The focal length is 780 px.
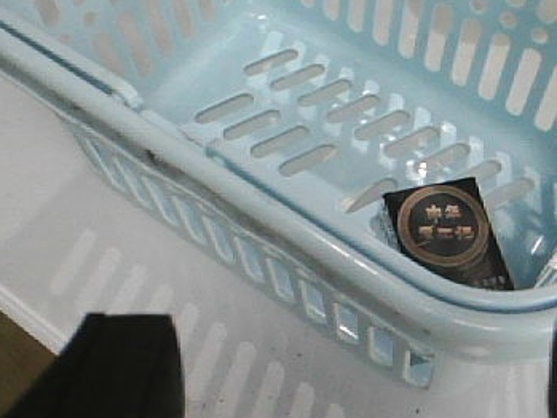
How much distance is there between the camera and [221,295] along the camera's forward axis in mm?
438

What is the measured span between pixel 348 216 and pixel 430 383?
10.5 cm

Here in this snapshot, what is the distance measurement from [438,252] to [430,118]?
4.29 inches

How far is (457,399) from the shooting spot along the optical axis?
0.402m

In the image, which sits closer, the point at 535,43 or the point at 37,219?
the point at 535,43

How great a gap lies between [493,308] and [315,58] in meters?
0.306

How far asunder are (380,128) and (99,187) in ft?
0.561

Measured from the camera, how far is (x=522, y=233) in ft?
1.431

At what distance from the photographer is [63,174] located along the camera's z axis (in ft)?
1.580

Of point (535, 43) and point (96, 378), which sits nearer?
point (96, 378)

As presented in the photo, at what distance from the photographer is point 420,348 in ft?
0.800

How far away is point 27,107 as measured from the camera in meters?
0.507

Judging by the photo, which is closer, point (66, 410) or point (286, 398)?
point (66, 410)

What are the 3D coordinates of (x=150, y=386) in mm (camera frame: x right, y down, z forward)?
(-15, 22, 100)

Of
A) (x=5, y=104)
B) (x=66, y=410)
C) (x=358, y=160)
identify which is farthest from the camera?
(x=5, y=104)

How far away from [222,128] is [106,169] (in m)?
0.076

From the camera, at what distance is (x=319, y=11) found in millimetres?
496

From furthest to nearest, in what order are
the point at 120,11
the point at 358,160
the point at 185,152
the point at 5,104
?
the point at 5,104 > the point at 358,160 > the point at 120,11 > the point at 185,152

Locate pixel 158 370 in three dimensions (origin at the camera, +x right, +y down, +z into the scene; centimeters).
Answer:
(-1.5, 2.0, 10.3)

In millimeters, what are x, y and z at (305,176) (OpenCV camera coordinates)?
(16, -19, 462)

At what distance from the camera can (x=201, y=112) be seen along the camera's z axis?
487mm

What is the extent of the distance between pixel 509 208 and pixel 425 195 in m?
0.060

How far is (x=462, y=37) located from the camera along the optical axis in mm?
434
